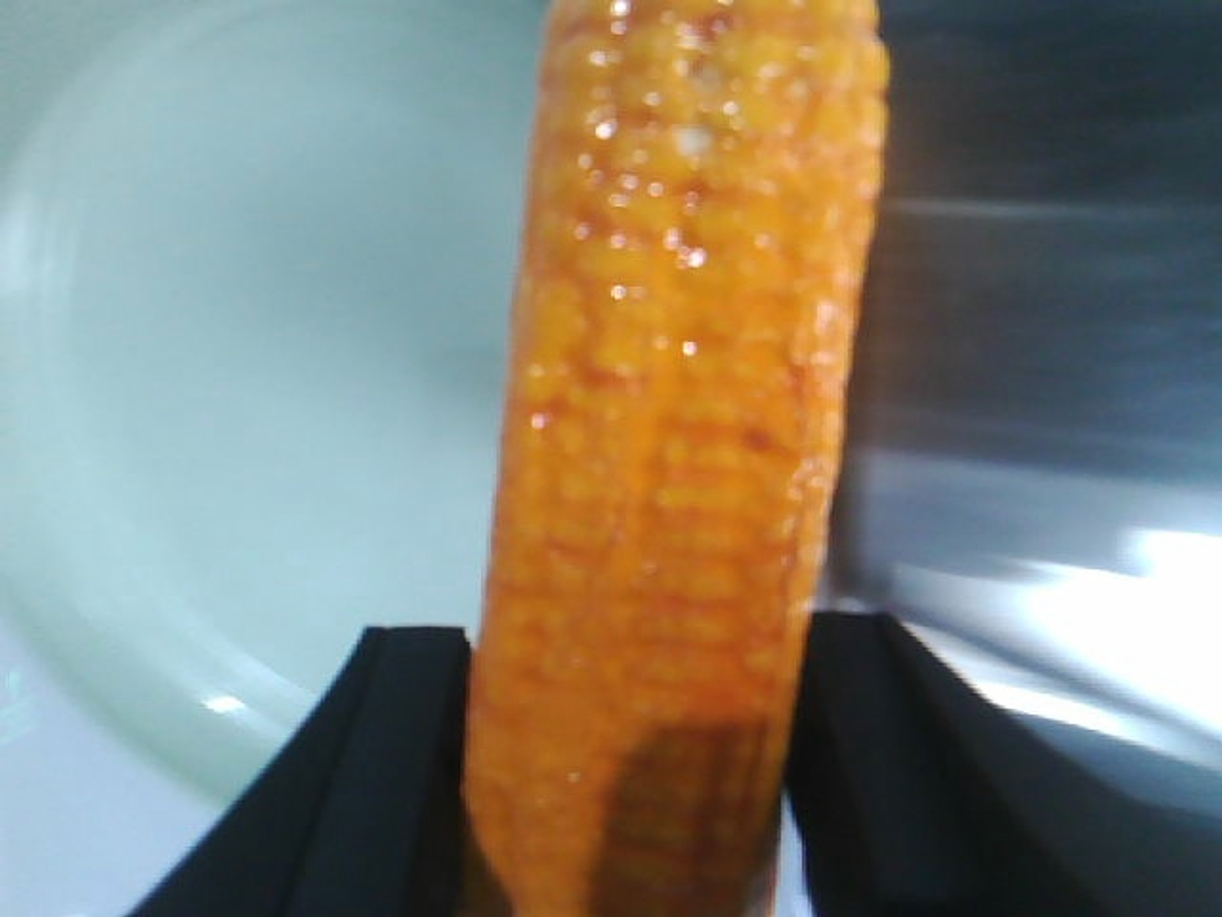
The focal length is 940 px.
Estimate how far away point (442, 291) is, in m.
0.20
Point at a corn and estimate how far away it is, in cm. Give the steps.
Pixel: (707, 170)
Edges: (502, 435), (836, 475)
Span in the image = √((836 − 502)² + (475 − 435)²) = 336 px
Actual span ≈ 3.4 cm
Distance from the camera = focal length × actual span / span in the image = 940 × 3.4 / 336 = 9.5 cm
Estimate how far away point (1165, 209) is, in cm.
13.2
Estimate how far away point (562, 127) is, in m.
0.09
